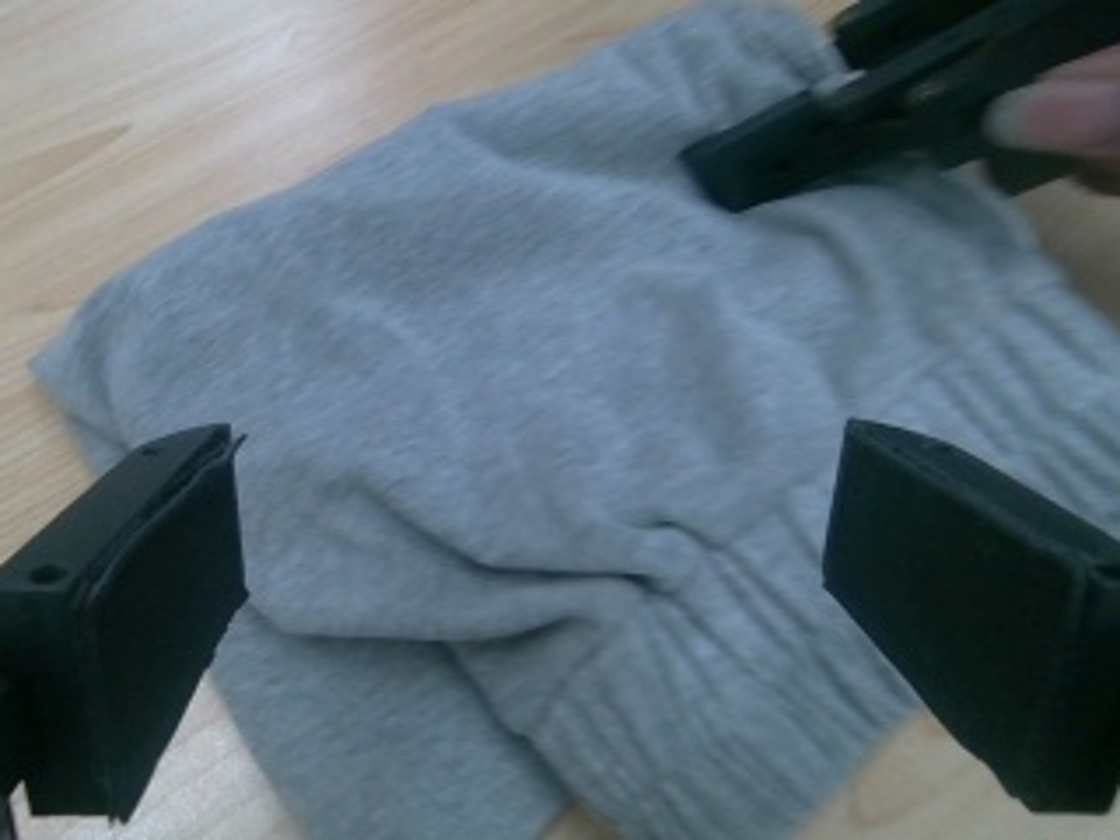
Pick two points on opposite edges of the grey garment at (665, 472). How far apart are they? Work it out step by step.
Actual span: about 19.3 cm
Endpoints: (456, 105), (842, 783)
Span in pixels = sqrt((842 - 456)^2 + (783 - 105)^2) = 780 px
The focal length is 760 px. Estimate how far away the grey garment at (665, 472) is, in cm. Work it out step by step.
Depth = focal length * actual span / span in pixels = 760 * 19.3 / 780 = 18.8 cm
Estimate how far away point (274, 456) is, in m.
0.176
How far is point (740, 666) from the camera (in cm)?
16.0
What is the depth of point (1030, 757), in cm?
6.6
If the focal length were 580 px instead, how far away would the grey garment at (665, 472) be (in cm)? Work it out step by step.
Depth = focal length * actual span / span in pixels = 580 * 19.3 / 780 = 14.4 cm
